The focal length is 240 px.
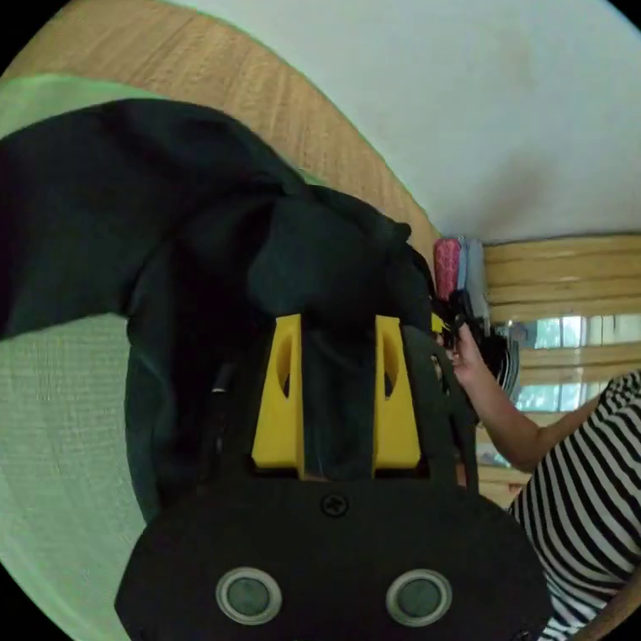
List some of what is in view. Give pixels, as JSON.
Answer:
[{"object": "black long sleeve", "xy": [95, 202]}, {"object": "striped shirt", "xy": [617, 463]}, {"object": "green mat", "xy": [29, 454]}]

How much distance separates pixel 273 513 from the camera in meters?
0.044

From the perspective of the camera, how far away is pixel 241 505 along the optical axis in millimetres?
45

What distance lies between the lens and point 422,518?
0.130 ft

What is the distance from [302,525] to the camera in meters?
0.041

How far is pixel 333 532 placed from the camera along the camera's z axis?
0.039m

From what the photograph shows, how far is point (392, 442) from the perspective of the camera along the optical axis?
0.213 feet
